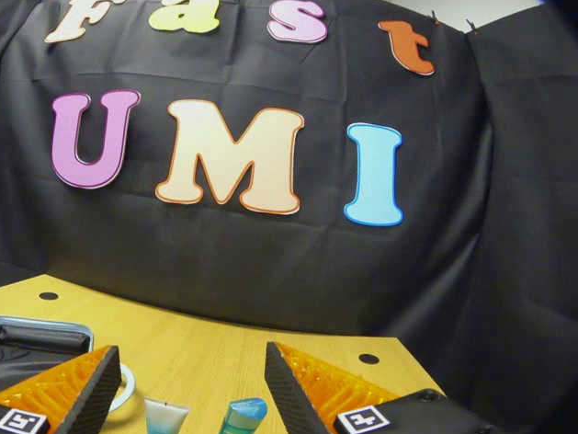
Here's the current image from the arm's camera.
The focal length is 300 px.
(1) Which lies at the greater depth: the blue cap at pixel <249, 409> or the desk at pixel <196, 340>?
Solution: The desk.
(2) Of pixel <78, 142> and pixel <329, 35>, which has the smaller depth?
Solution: Pixel <78, 142>.
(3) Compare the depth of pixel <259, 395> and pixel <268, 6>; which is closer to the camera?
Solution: Pixel <259, 395>.
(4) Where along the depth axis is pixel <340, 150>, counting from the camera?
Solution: Roughly 0.738m.
